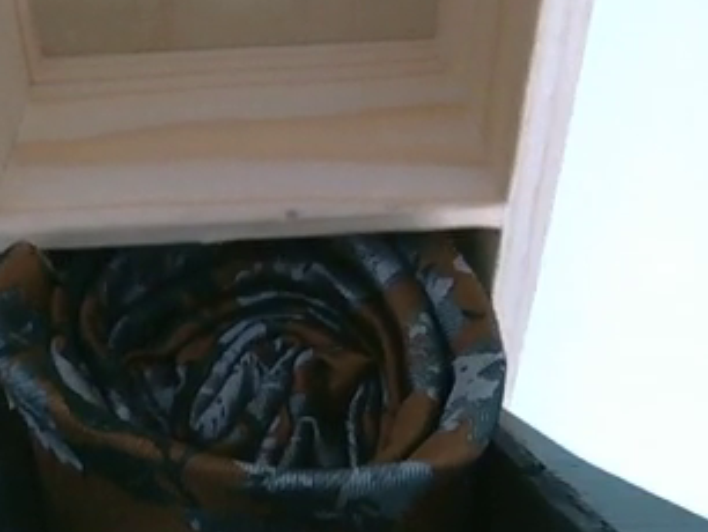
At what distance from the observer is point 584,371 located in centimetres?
22.4

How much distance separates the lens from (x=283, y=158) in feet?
0.42

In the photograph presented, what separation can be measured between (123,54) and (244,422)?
0.230 ft

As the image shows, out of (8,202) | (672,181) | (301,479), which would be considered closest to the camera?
(301,479)

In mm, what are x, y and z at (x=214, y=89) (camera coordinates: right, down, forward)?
(-23, -28, 144)

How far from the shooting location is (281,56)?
15.3 cm

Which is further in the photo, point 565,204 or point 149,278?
point 565,204

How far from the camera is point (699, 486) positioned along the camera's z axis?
0.849 feet

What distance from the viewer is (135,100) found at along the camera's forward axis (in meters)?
0.14

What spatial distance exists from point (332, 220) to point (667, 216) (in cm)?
10.2

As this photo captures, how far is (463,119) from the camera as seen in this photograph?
0.454 feet

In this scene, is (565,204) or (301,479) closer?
(301,479)

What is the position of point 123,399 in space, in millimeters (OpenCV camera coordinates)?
(-30, 18, 116)

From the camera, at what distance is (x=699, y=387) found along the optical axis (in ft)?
0.76

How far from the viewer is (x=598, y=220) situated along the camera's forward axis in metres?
0.20

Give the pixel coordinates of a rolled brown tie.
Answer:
[251, 523]

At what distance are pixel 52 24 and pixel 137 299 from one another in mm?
56

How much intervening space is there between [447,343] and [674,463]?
15.7 cm
